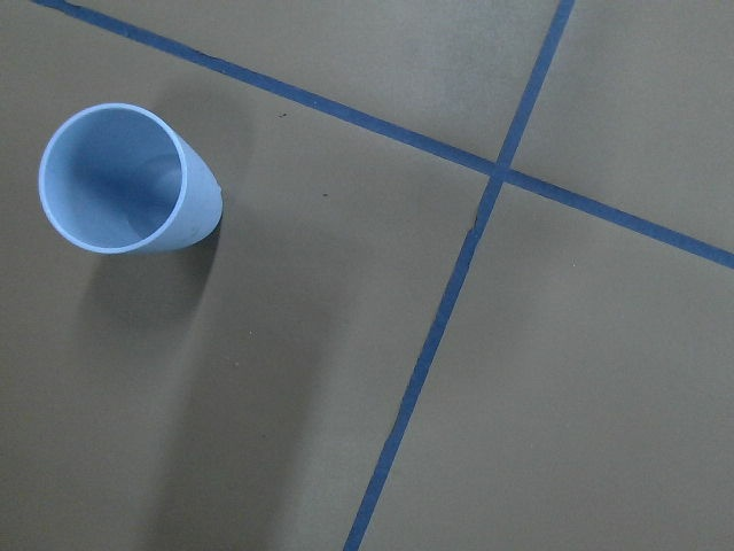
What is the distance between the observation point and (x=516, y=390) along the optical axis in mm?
372

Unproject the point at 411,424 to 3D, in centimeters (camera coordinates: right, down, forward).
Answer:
(3.0, 10.6, 37.3)

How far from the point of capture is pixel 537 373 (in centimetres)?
37.2

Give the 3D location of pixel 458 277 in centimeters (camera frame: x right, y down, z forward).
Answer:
(6.3, 0.2, 37.4)

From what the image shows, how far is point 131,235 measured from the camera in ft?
1.140

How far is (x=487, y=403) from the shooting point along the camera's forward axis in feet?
1.222

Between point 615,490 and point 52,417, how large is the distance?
1.317ft

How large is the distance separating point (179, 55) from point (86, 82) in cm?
7.1

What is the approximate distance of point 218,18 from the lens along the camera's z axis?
1.254ft

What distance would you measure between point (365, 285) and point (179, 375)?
14.7 centimetres

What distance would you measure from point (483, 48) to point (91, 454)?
0.402 meters

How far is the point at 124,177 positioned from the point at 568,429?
34.7cm

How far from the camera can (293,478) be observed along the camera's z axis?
0.375 meters

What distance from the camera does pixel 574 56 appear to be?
0.376 metres

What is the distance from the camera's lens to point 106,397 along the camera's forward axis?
378mm

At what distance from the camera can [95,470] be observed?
1.238 ft

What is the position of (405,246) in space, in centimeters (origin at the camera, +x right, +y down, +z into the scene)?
(2.6, -1.9, 37.6)

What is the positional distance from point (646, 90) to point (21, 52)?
0.451 meters
